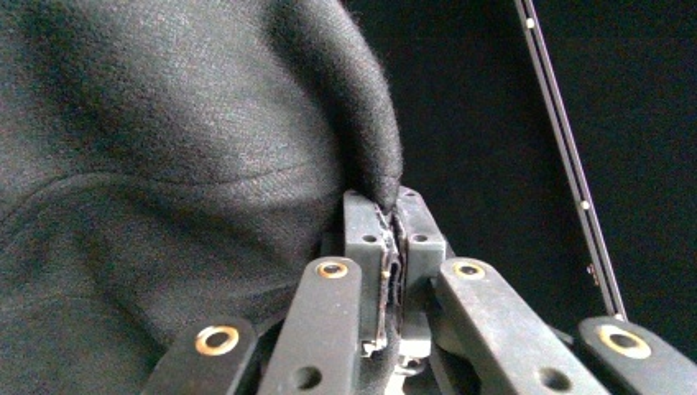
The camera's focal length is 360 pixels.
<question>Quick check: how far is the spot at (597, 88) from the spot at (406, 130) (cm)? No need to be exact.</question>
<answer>57</answer>
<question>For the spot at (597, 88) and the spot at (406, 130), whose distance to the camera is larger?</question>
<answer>spot at (406, 130)</answer>
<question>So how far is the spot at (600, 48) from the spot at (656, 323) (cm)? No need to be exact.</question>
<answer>80</answer>
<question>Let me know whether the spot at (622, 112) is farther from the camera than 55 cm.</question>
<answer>Yes</answer>
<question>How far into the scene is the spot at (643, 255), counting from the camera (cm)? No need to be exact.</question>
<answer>101</answer>
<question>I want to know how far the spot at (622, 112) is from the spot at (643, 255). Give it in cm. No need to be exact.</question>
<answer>41</answer>
